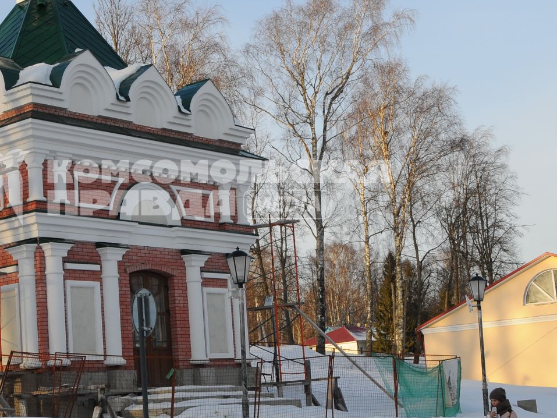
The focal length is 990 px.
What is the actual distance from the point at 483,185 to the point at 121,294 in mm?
28637

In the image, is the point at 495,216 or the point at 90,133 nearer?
the point at 90,133

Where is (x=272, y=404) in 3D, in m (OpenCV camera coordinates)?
(-0.12, 3.65, 18.74)

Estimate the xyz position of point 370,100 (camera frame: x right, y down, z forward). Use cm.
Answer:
(301, -358, 3319)

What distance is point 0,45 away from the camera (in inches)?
860

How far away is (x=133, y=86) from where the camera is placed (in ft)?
66.7

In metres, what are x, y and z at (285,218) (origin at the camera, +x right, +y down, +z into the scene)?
(0.25, 0.34, 37.56)

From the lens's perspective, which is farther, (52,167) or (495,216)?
(495,216)

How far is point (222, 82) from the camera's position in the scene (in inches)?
1316

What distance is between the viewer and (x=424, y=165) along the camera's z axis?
34.7m

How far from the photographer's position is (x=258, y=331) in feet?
122

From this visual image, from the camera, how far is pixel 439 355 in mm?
38177

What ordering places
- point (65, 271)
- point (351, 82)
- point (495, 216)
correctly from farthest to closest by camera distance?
point (495, 216), point (351, 82), point (65, 271)

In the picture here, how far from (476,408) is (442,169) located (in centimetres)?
1645

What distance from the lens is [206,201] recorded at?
21617mm

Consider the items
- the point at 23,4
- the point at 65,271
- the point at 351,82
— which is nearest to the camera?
the point at 65,271

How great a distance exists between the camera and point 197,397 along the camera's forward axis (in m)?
18.1

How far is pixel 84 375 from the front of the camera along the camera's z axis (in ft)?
59.4

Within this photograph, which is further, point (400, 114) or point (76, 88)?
point (400, 114)

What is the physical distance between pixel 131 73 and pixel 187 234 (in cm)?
361

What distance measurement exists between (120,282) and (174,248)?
159 cm

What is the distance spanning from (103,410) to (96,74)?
6781mm

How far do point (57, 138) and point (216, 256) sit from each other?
4641 millimetres
